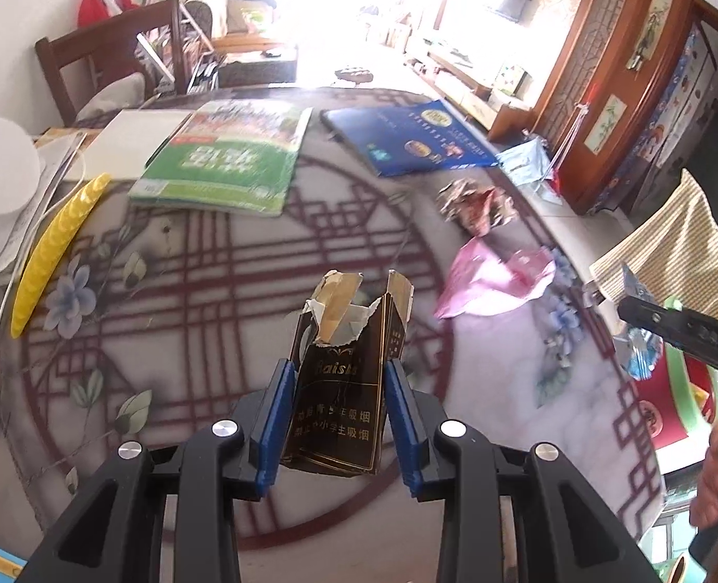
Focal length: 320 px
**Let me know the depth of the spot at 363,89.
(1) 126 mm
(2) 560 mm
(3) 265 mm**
2

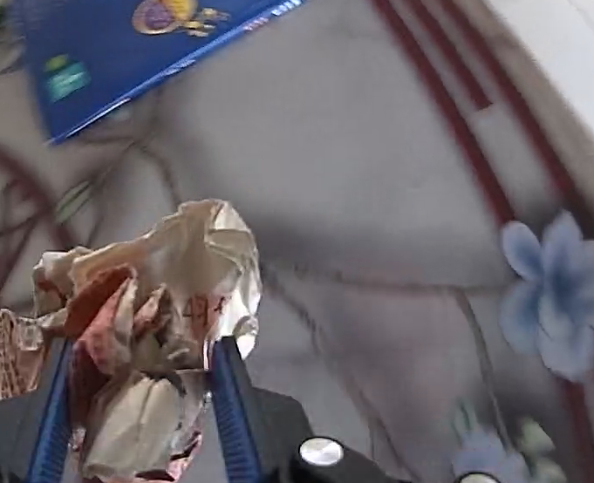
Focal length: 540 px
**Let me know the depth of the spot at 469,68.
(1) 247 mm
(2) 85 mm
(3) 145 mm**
1

